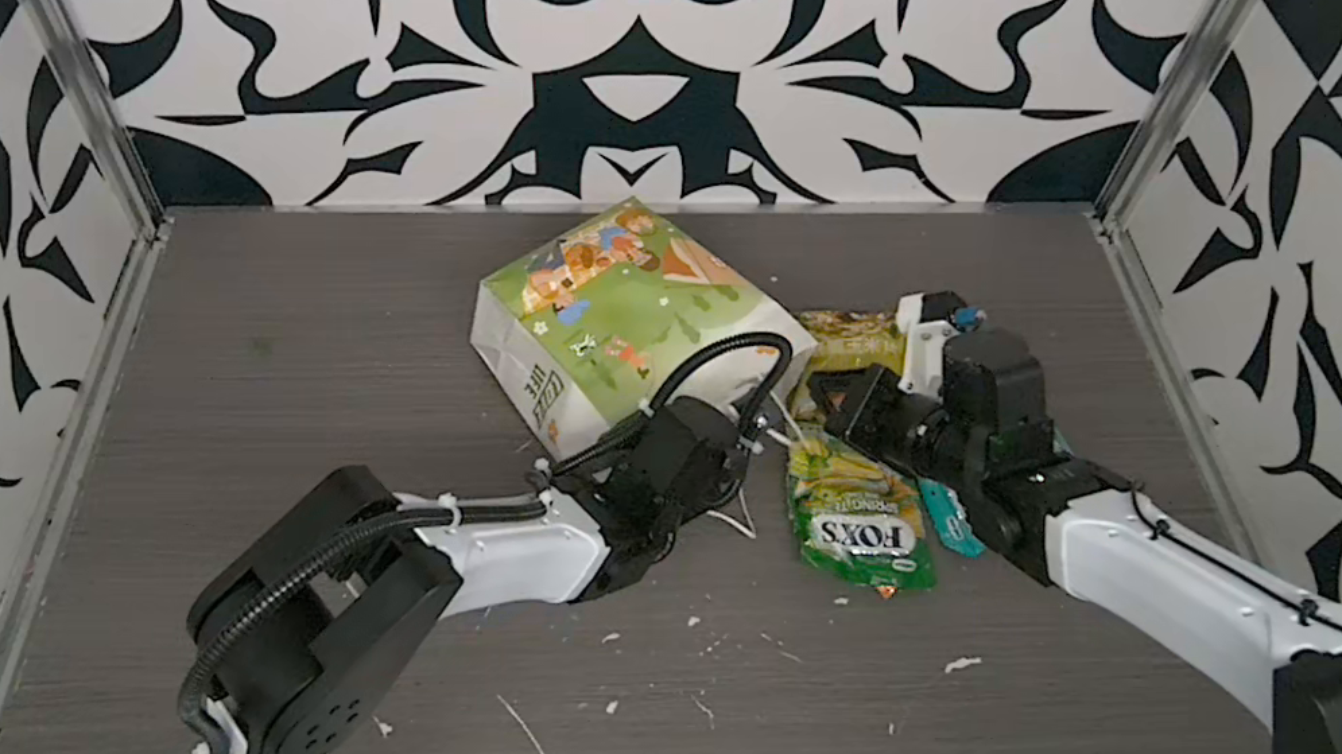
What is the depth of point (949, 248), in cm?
127.8
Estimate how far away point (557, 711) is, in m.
0.863
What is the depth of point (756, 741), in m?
0.855
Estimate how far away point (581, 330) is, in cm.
97.4
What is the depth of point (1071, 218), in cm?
125.4
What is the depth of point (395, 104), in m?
1.171
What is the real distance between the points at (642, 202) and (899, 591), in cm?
46.7
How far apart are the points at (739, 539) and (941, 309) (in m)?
0.276
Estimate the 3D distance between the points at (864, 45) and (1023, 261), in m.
0.340
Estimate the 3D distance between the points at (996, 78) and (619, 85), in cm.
42.2
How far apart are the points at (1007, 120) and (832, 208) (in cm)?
22.4
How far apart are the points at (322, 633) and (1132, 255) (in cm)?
112.6
